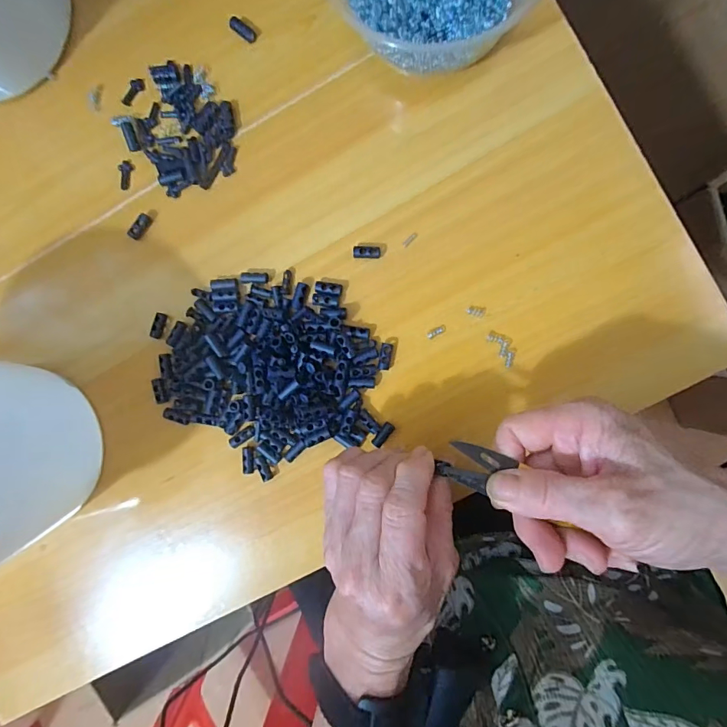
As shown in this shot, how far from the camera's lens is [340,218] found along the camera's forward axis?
0.994 feet

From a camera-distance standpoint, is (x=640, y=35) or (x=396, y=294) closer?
(x=396, y=294)

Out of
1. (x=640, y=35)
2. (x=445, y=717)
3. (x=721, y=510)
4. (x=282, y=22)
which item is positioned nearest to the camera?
(x=721, y=510)

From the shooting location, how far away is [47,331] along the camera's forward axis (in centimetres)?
32.8

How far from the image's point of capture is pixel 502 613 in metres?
0.306

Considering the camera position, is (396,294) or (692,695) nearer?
(692,695)

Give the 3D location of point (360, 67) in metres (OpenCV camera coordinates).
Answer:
(-0.002, -0.201, 0.295)

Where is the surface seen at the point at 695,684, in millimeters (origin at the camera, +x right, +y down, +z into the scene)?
(150, 145, 194)

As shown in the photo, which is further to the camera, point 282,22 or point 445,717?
point 282,22

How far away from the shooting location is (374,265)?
29.9 centimetres

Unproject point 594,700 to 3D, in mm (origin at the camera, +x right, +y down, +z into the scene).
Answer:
(120, 175, 224)

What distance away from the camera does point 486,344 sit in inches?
11.42

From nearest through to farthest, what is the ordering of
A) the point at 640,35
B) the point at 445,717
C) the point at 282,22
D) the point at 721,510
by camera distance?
the point at 721,510
the point at 445,717
the point at 282,22
the point at 640,35

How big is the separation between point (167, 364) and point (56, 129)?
0.649 ft

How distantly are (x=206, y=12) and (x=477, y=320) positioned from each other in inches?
11.29

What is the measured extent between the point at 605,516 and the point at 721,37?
3.304ft

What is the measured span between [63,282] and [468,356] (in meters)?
0.299

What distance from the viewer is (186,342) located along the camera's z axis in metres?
0.305

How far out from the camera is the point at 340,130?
30.0 centimetres

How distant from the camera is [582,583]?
0.293 m

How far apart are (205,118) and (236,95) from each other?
2.8cm

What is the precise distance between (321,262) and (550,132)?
0.572ft

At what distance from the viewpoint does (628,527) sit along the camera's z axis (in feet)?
0.582
